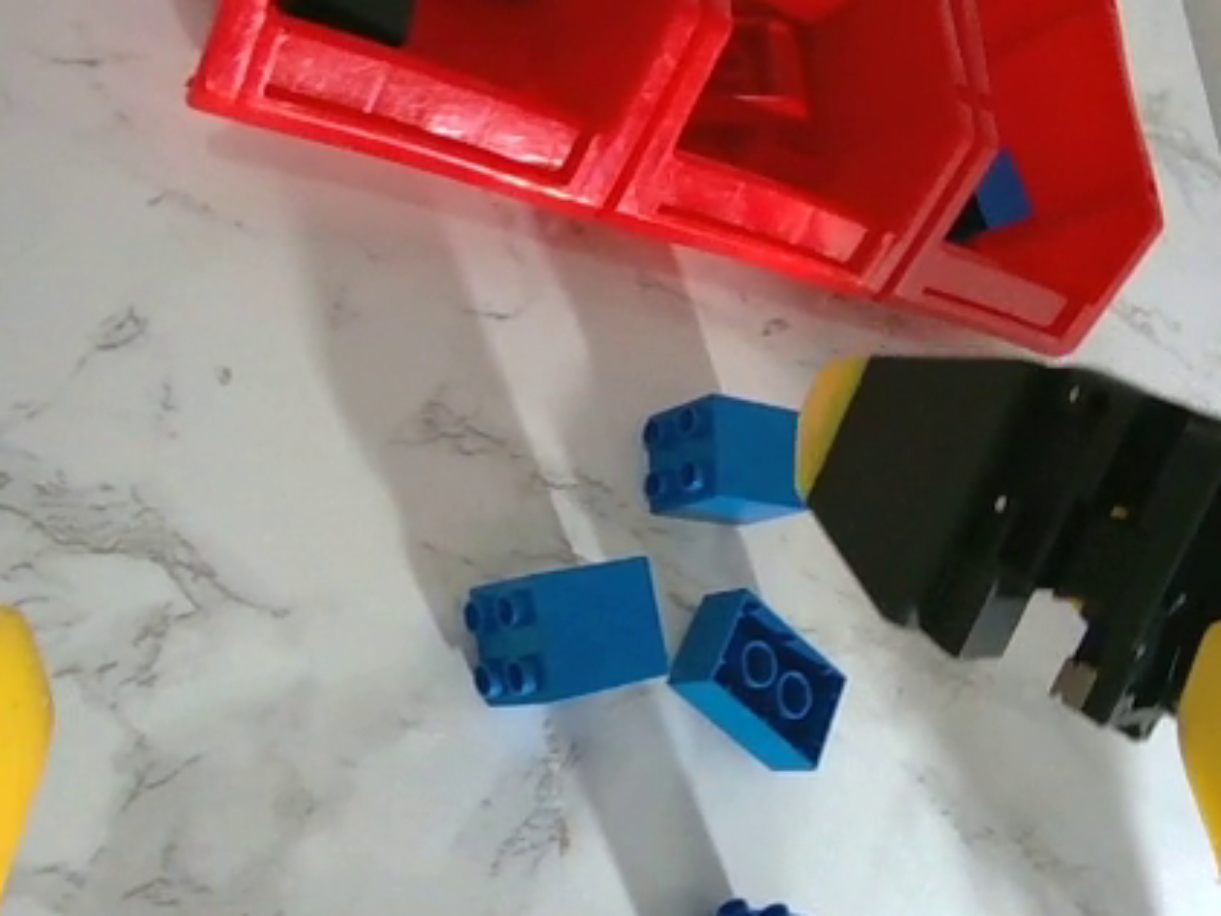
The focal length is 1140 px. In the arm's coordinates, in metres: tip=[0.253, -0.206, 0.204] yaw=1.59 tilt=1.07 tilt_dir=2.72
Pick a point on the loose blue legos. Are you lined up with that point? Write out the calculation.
Loose blue legos: at (564, 630)
Spot straight below the gripper: (50, 738)
Gap right in the image ≈ 0.108 m
Gap up in the image ≈ 0.029 m
Image right, in the arm's axes = (cos(yaw), sin(yaw)) = (cos(1.59), sin(1.59)) = (-0.019, 1.000)
Image up, in the arm's axes = (-sin(yaw), cos(yaw)) = (-1.000, -0.019)
Move = gap right * image right + gap up * image up = 0.108 * (-0.019, 1.000) + 0.029 * (-1.000, -0.019) = (-0.031, 0.107) m
New position = tip + move = (0.253, -0.206) + (-0.031, 0.107) = (0.222, -0.099) m
Length of the move = sqrt((-0.031)^2 + 0.107^2) = 0.111 m
Lined up (within 0.02 m)? 0.111 >= 0.02, so no
